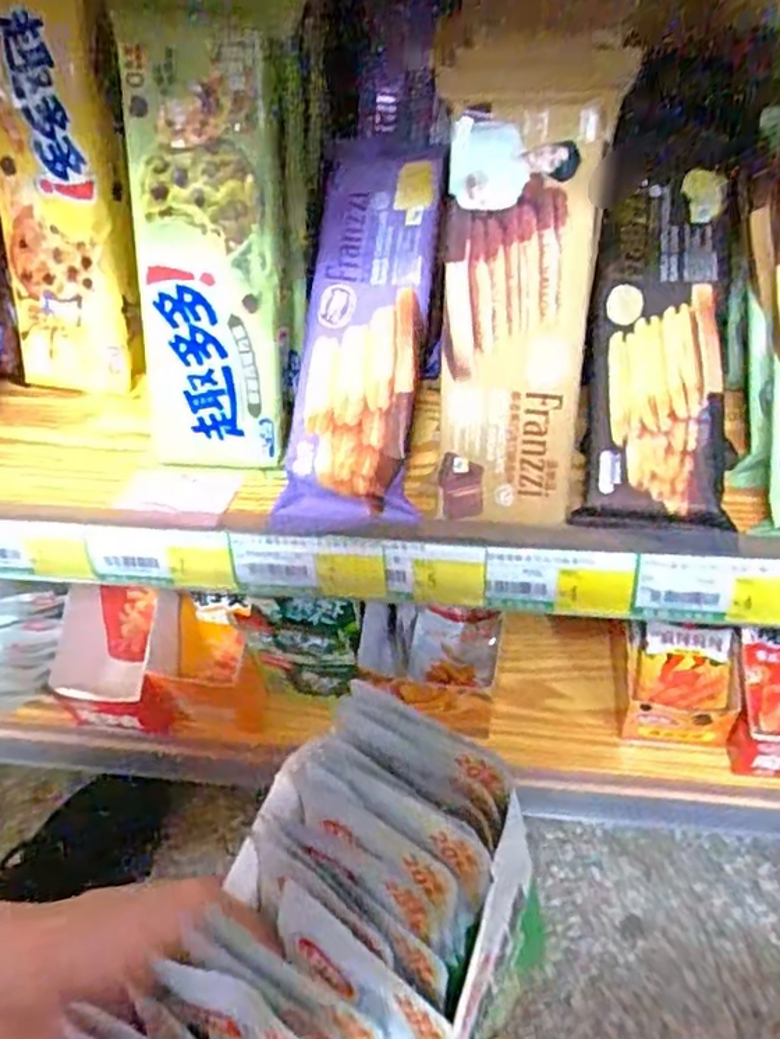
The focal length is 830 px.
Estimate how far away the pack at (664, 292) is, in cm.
39.8
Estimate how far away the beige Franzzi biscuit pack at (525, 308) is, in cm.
36.6
